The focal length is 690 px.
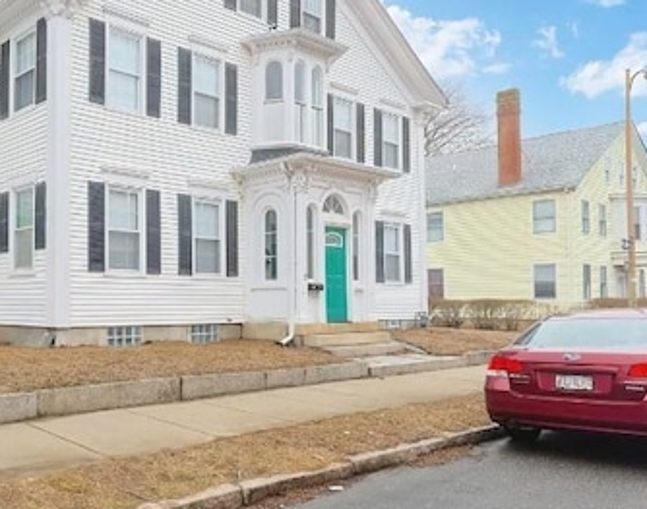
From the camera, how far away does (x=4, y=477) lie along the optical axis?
530cm

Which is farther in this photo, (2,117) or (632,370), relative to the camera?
(2,117)

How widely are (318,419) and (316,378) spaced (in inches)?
133

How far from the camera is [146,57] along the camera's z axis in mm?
14183

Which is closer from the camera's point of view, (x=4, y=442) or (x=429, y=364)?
(x=4, y=442)

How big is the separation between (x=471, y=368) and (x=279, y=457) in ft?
28.8

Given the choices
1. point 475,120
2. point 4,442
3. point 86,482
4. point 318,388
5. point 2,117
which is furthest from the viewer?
point 475,120

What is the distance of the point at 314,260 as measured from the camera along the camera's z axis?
15257 mm

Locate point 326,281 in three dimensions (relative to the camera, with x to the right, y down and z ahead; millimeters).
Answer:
(27, 625, 15925)

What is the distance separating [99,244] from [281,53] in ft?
21.3

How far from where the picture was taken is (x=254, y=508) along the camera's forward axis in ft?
17.4

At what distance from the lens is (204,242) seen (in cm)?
1515

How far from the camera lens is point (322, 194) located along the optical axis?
15.6m

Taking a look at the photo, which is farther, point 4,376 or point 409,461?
point 4,376

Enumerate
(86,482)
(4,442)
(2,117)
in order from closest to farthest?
1. (86,482)
2. (4,442)
3. (2,117)

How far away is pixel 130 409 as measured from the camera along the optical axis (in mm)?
8528

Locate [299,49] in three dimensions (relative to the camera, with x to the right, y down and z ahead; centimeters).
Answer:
(-60, -478, 1635)

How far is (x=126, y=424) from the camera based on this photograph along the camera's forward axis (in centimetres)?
755

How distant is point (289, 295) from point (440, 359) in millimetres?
3347

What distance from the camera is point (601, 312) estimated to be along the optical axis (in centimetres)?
817

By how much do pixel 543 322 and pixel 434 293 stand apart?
26787mm

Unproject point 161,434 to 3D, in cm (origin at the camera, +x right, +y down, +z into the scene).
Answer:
(-171, 192, 713)

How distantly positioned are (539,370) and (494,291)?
2652 cm
